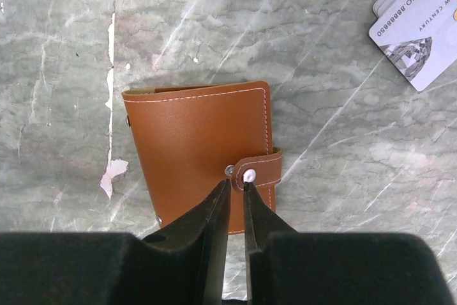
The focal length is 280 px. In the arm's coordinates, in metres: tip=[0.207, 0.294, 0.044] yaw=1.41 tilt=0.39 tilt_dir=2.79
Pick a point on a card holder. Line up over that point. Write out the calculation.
Card holder: at (200, 125)
Spot straight below the gripper: (234, 172)
Error right in the image ~ -0.018 m
Error up in the image ~ 0.030 m
Image right, in the arm's axes = (cos(yaw), sin(yaw)) = (cos(1.41), sin(1.41)) = (0.160, 0.987)
Image up, in the arm's axes = (-sin(yaw), cos(yaw)) = (-0.987, 0.160)
Move = error right * image right + error up * image up = -0.018 * (0.160, 0.987) + 0.030 * (-0.987, 0.160) = (-0.032, -0.013) m
Target = tip + move = (0.207, 0.294) + (-0.032, -0.013) = (0.175, 0.281) m
Length of the move = sqrt((-0.032)**2 + (-0.013)**2) = 0.035 m
Lined up before the move (within 0.02 m)? 0.035 >= 0.02, so no
